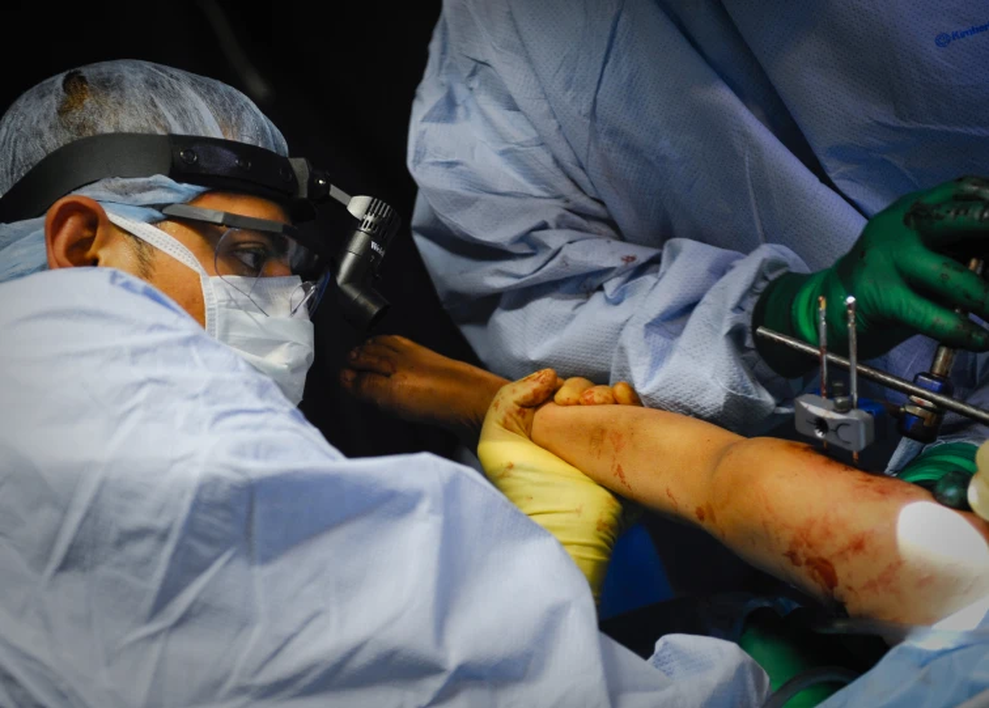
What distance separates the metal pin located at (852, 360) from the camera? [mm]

about 876 millimeters

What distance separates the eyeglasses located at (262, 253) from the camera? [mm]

about 1049 millimeters

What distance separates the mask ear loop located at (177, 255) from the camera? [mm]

about 1010 millimeters

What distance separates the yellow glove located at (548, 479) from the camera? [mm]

about 1068 millimeters

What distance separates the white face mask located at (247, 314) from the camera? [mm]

about 1028 millimeters

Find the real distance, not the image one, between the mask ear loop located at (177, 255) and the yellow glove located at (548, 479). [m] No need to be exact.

about 0.33 meters

